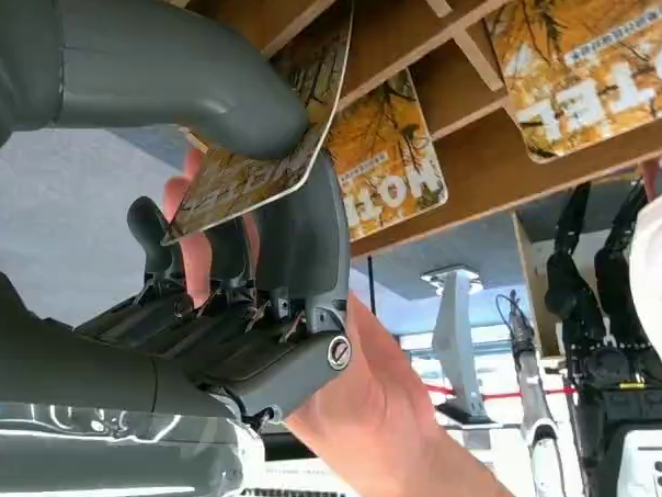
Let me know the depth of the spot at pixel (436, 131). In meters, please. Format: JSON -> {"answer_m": 0.149}
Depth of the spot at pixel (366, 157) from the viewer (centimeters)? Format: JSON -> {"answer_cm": 16.3}
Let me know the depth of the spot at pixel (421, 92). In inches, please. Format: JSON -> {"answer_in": 6.2}
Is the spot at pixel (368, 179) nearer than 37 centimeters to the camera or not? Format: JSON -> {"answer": true}
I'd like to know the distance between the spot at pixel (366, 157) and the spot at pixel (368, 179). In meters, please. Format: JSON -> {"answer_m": 0.008}
